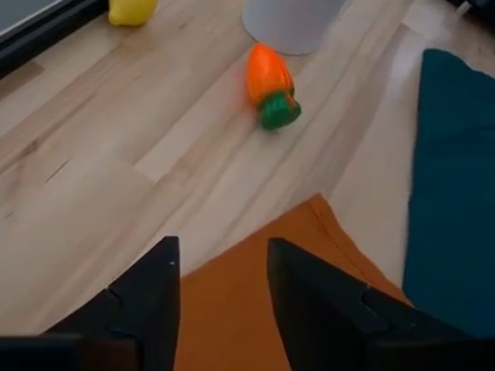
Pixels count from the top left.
Q: How broad is the carrot at 269,82 (m)? Format: JSON
A: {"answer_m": 0.037}
